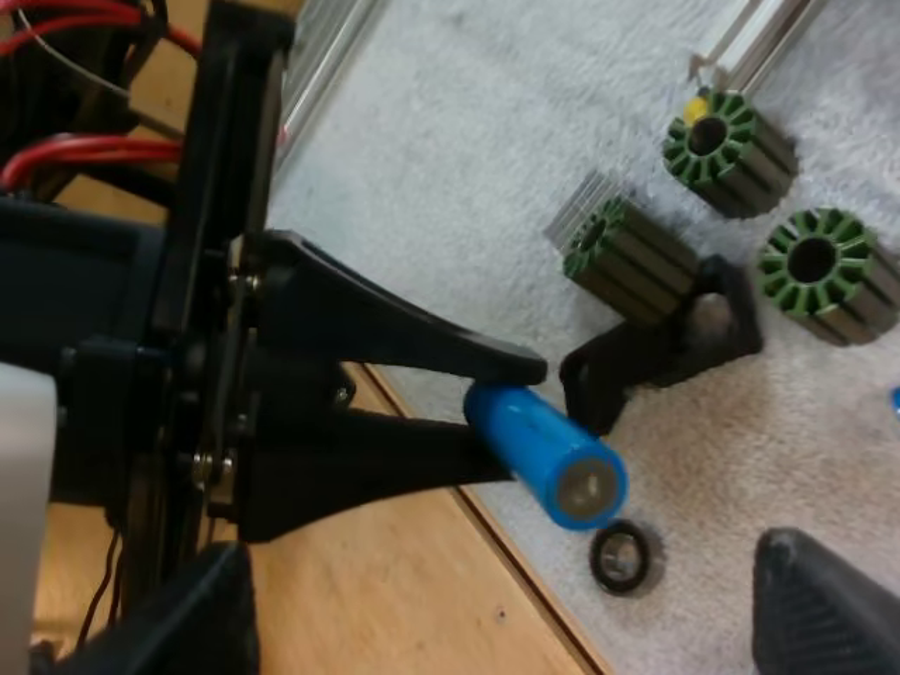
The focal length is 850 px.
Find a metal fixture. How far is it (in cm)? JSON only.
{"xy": [729, 158], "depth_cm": 34.1}
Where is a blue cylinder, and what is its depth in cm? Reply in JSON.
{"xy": [570, 470], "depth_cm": 17.0}
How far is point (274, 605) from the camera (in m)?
0.524
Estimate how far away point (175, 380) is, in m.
0.176
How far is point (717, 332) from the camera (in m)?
0.355
